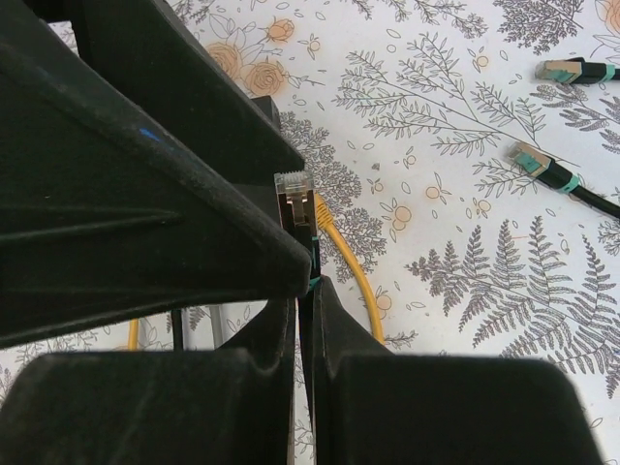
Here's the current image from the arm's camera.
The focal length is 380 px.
> Along the optical axis, what's the offset from the spot at pixel (233, 218) to the spot at pixel (174, 315)? Reply in plain English.
Relative to the camera, the spot at pixel (174, 315) is deeper than the spot at pixel (233, 218) by 17.4 cm.
> What distance is there between the spot at pixel (578, 46) and the spot at pixel (504, 185)? Reply in plain English.
From the spot at pixel (578, 46) to the spot at pixel (504, 185) it is 10.5 cm.
> Find the distance between the spot at pixel (234, 121) and the camera. Reply in plain English.
The depth of the spot at pixel (234, 121) is 13.1 cm.
> Where along the depth axis is the spot at pixel (44, 179), counting from the camera? Reply in plain English.
From the lens, the spot at pixel (44, 179) is about 7.2 cm away.
> What's the distance to the spot at pixel (504, 185) from the camera position? Reply in plain English.
Seen from the camera, the spot at pixel (504, 185) lies at a depth of 24.6 cm.
> Which sits closer to the camera, the spot at pixel (578, 46) or the spot at pixel (278, 316), in this frame? Reply in plain English.
Comparing the spot at pixel (578, 46) with the spot at pixel (278, 316), the nearer to the camera is the spot at pixel (278, 316).
> dist the spot at pixel (174, 315) to the spot at pixel (234, 121)? Reply in plain English.
Going straight from the spot at pixel (174, 315) to the spot at pixel (234, 121) covers 17.0 cm.
> Calculate the distance from the spot at pixel (233, 218) to the spot at pixel (44, 179). Reply in plain English.
The distance from the spot at pixel (233, 218) to the spot at pixel (44, 179) is 3.7 cm.
